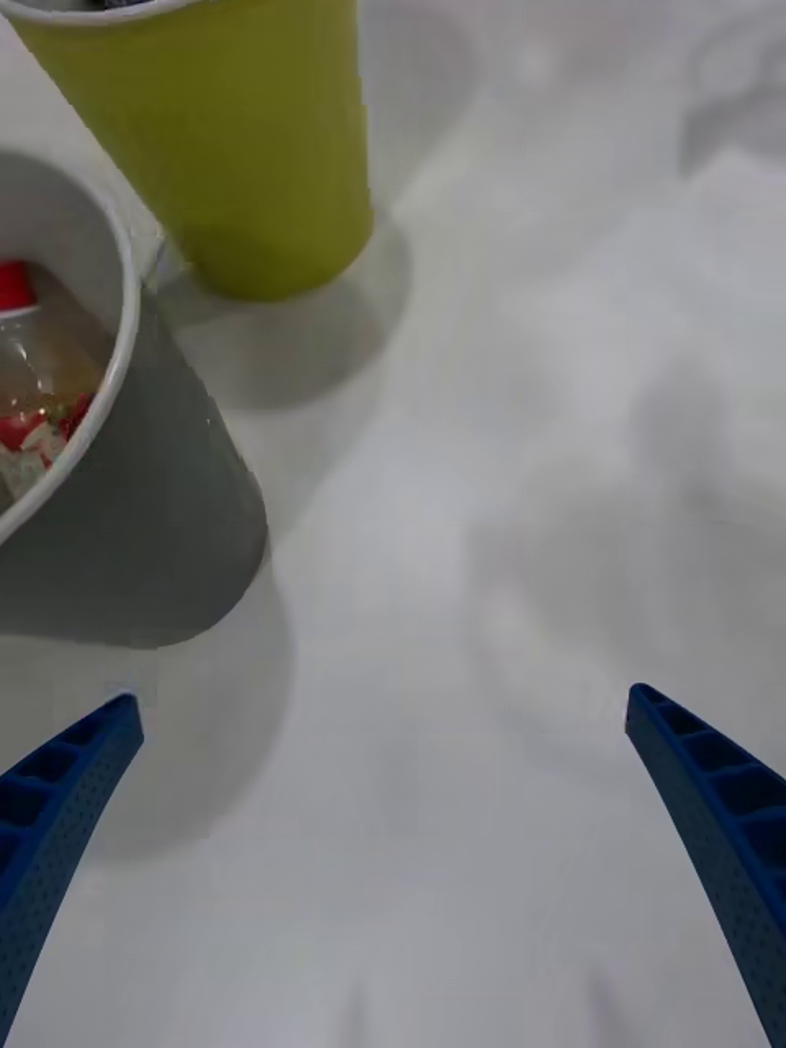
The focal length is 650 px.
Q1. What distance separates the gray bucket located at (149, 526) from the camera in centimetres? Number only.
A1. 28.6

